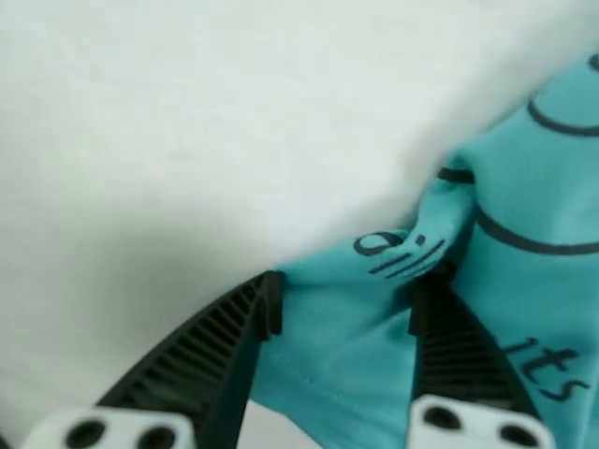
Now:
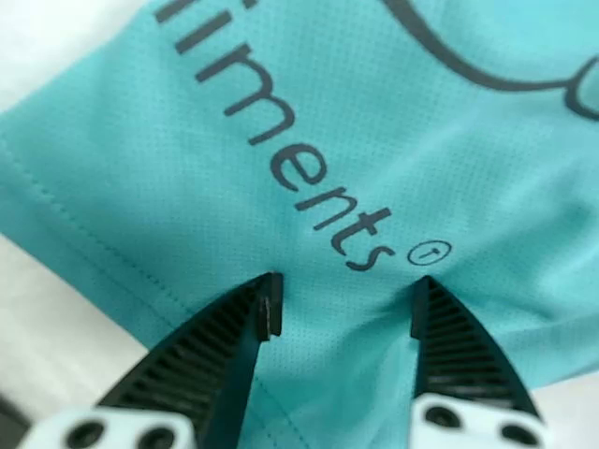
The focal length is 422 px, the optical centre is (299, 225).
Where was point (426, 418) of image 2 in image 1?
on the gripper
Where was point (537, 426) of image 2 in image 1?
on the gripper
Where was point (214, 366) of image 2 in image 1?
on the gripper
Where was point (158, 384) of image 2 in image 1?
on the gripper
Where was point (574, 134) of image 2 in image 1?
out of view
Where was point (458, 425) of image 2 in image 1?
on the gripper
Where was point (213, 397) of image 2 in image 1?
on the gripper
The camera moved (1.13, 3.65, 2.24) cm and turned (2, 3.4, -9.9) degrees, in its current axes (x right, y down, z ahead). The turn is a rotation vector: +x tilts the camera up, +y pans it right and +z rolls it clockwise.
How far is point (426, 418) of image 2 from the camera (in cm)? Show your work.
Match in image 1: it moves with the camera, so can't triangulate
Estimated depth: about 7.3 cm
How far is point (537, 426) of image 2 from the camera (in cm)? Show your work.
Match in image 1: it moves with the camera, so can't triangulate
Estimated depth: about 7.0 cm
